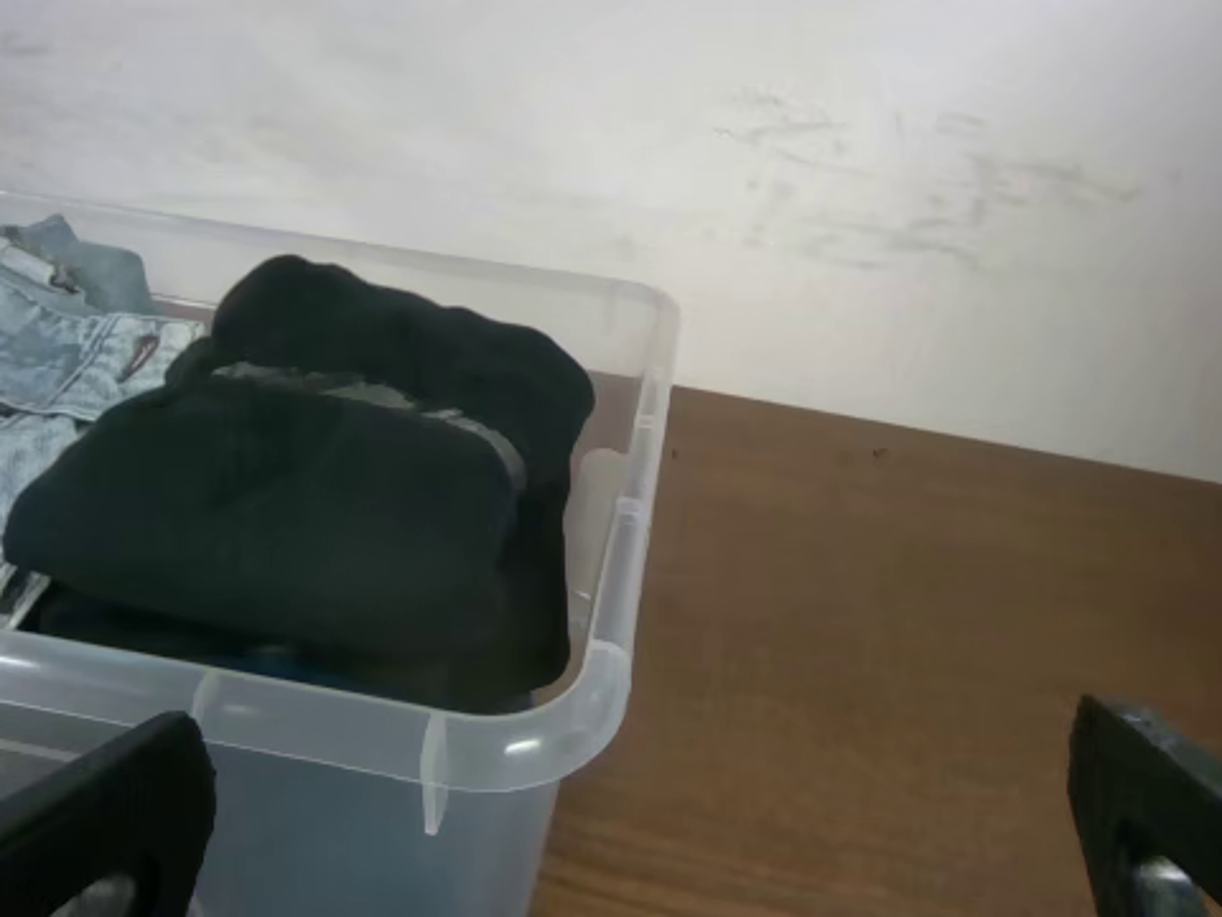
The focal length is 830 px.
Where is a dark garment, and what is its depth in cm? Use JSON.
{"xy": [309, 319], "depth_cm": 26.3}
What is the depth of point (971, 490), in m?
0.55
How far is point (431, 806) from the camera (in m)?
0.16
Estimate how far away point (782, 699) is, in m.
0.35
